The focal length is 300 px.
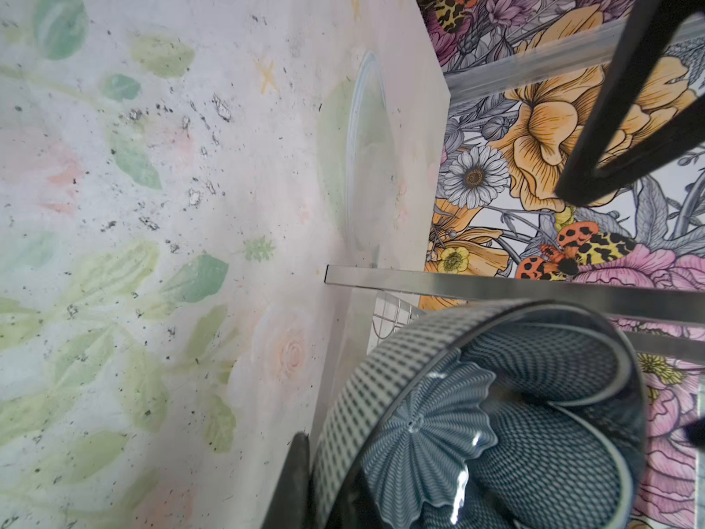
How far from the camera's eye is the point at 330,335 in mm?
354

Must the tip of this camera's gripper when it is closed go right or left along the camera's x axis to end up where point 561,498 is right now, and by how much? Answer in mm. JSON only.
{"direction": "right", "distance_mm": 83}

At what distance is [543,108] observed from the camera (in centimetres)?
61.6

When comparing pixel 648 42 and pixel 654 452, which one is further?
pixel 654 452

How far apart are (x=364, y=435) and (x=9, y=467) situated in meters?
0.20

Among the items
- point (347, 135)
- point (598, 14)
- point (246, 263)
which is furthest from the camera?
point (598, 14)

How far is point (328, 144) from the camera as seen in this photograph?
33.6cm

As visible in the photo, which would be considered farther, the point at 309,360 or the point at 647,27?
the point at 309,360

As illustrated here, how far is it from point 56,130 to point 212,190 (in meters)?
0.09

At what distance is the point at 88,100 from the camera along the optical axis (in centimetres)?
15.5

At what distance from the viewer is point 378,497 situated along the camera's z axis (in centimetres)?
10.9

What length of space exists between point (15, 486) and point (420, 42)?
66.9 centimetres

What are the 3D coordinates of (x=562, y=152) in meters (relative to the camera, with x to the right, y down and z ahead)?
(0.367, -0.183, 0.577)

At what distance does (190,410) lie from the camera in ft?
0.68

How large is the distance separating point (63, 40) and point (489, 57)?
70.0 centimetres

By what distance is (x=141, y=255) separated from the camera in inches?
7.03

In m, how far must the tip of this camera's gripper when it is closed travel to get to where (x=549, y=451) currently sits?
0.08

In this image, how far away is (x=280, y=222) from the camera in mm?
279

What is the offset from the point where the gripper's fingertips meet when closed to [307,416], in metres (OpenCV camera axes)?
(-0.041, 0.105, 0.230)

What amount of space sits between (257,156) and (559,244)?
0.51m

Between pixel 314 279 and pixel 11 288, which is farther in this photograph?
pixel 314 279

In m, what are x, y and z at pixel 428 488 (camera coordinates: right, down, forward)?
(0.030, 0.086, 0.121)

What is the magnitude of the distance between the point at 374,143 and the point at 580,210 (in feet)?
1.22

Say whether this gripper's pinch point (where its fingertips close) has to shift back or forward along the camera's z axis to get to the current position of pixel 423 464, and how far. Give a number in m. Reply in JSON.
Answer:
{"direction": "forward", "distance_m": 0.030}

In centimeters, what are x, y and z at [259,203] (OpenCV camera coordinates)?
(-8.4, -4.9, 25.7)

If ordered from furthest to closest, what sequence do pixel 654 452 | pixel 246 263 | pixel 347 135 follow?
pixel 654 452 → pixel 347 135 → pixel 246 263

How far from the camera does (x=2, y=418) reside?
4.95 inches
